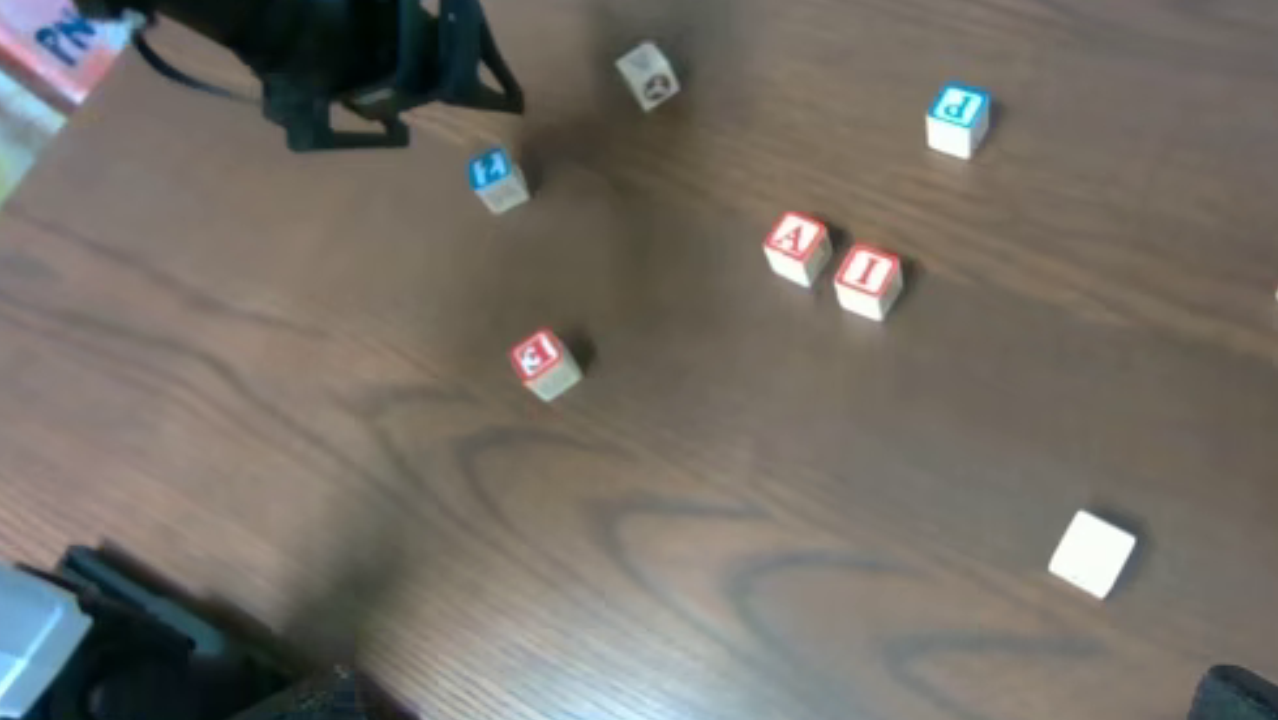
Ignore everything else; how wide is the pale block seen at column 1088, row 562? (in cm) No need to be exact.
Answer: 3 cm
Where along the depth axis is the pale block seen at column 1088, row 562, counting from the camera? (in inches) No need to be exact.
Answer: 16 in
